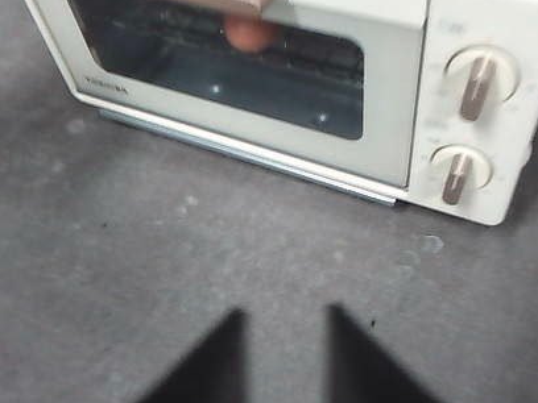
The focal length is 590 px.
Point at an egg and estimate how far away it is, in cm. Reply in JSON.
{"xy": [248, 33], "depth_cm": 41.5}
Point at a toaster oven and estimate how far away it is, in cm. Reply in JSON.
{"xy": [350, 32], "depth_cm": 32.9}
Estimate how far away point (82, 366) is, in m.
0.385
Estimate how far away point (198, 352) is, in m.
0.099
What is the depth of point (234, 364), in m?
0.097
